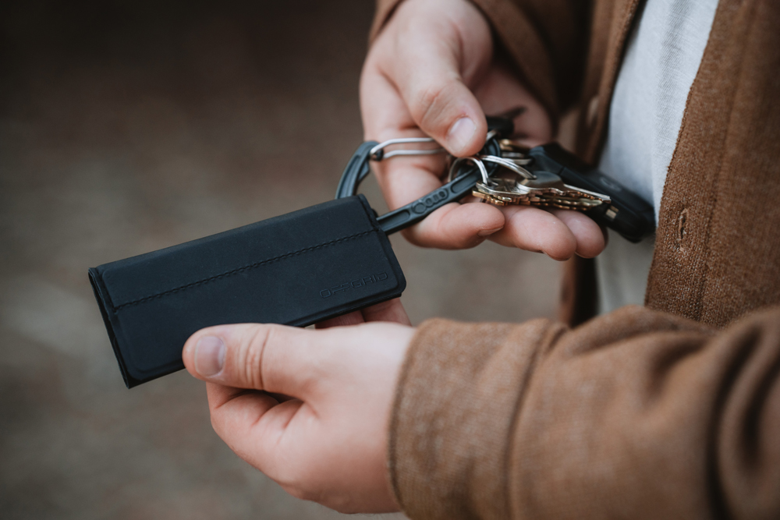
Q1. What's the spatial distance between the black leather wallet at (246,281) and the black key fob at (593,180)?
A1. 6.8 in

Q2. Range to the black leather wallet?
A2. 9.1 in

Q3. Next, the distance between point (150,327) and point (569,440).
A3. 6.1 in

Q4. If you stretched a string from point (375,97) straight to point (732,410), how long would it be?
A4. 10.6 in

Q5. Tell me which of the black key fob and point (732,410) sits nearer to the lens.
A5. point (732,410)

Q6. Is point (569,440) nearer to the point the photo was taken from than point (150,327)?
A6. yes

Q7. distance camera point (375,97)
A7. 14.0 in

